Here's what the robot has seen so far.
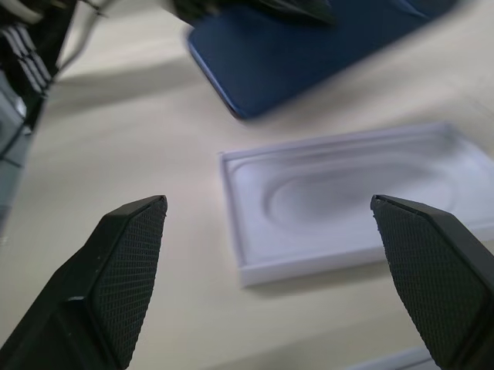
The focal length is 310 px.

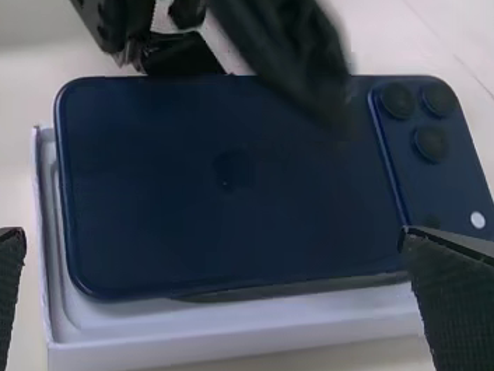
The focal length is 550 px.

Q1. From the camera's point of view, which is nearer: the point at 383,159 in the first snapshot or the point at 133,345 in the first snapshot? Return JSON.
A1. {"answer": "point at 133,345 in the first snapshot"}

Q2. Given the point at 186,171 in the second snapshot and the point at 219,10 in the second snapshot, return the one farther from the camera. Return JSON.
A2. {"answer": "point at 186,171 in the second snapshot"}

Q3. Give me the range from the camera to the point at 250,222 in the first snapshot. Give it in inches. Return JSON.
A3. {"answer_in": 7.2}

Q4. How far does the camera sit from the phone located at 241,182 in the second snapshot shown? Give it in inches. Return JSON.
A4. {"answer_in": 7.2}

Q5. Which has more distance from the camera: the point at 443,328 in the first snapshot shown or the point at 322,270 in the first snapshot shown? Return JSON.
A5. {"answer": "point at 322,270 in the first snapshot shown"}

